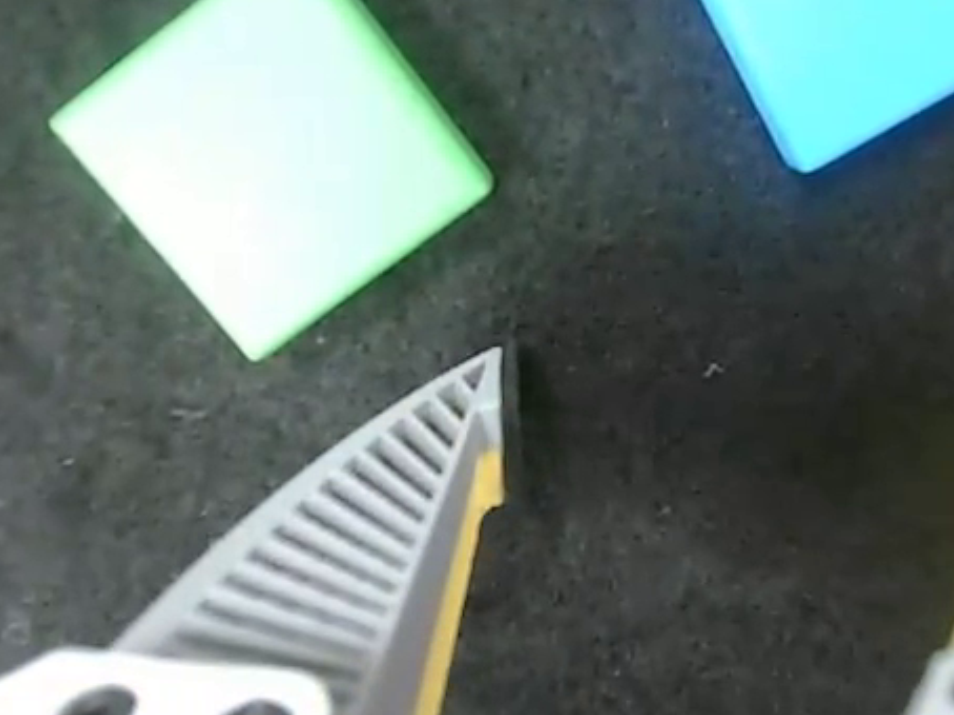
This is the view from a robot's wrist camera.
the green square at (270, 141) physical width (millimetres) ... 35
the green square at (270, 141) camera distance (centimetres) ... 10.6
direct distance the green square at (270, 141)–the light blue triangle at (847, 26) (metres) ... 0.065
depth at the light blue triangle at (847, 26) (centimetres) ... 10.5
